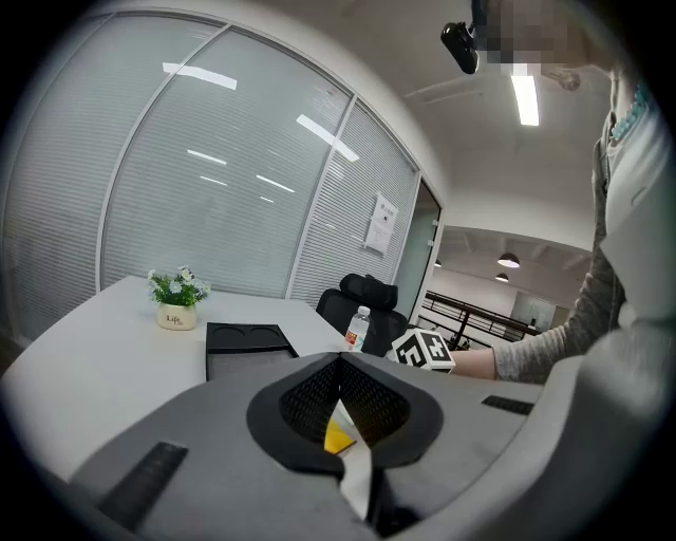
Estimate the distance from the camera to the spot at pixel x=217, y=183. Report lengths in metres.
Approximately 0.628 metres.
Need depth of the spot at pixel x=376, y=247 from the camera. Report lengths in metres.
Approximately 1.435 metres.
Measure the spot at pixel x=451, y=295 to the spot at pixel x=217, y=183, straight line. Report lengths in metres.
Approximately 5.402 metres.
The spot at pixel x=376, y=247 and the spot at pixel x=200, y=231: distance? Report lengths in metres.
Approximately 1.312 metres.
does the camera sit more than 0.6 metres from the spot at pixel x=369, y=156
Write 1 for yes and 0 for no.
1
